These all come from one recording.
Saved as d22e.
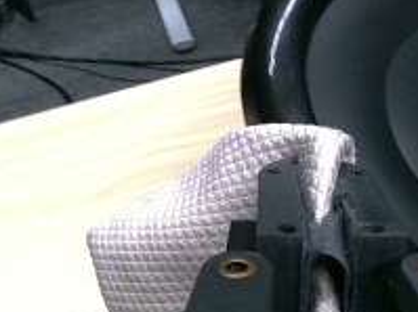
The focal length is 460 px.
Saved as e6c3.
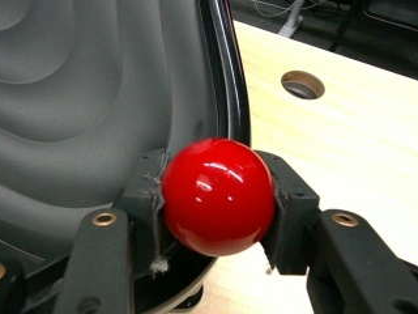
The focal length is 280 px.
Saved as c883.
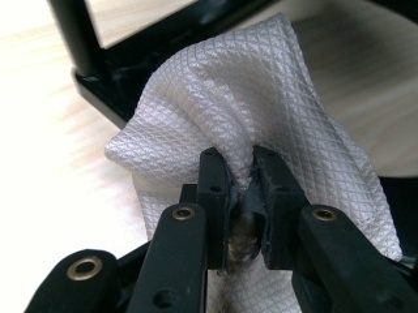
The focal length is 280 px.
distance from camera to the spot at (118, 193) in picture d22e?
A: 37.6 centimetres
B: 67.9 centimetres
A
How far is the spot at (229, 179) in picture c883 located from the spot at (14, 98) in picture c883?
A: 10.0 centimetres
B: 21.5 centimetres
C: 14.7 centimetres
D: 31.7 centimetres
C
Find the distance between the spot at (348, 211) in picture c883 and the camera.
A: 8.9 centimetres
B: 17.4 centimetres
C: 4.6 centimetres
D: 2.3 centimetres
A
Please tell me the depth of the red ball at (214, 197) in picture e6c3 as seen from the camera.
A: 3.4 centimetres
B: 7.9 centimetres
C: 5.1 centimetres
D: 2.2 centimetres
B
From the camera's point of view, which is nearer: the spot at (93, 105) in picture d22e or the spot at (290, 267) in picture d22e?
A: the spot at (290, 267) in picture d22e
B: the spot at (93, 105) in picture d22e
A
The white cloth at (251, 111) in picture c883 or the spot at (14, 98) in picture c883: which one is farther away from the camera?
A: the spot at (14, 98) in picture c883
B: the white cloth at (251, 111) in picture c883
A
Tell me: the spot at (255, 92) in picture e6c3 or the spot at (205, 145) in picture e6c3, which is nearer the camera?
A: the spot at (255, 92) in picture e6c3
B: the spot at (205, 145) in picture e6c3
B
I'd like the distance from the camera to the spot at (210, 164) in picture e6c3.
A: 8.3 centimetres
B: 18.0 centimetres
A
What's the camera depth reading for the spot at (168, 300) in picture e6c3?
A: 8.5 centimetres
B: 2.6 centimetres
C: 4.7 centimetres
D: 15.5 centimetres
A
